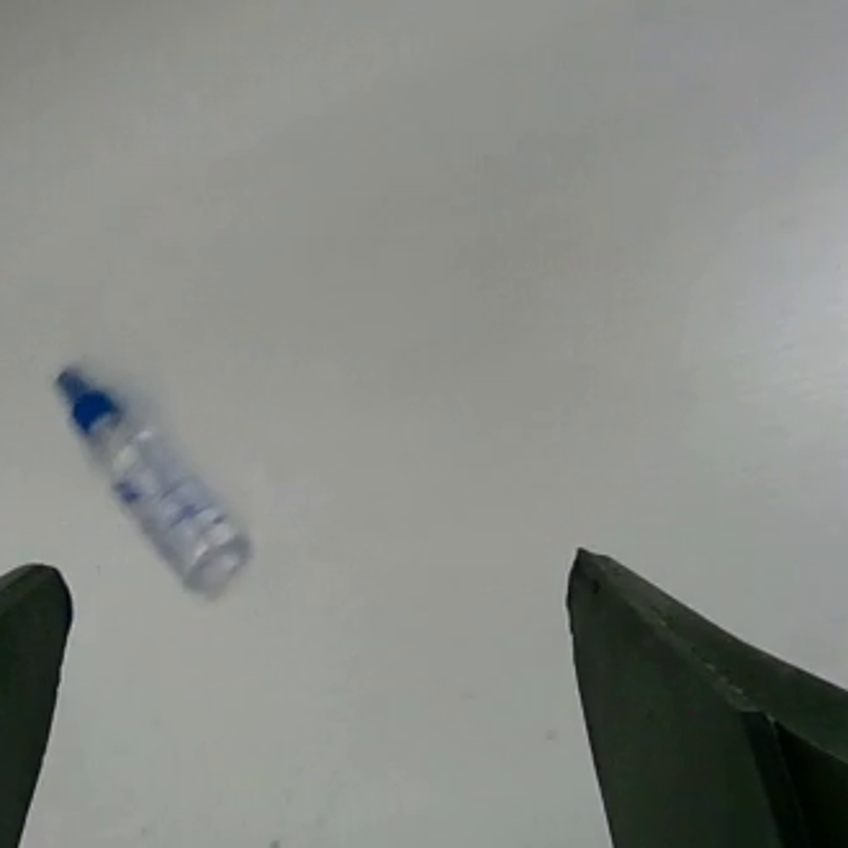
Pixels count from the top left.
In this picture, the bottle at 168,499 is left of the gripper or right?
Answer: left
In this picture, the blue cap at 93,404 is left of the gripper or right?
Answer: left
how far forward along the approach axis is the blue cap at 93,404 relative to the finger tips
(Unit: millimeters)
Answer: 233 millimeters
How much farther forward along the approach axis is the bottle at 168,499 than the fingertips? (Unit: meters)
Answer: 0.197 meters
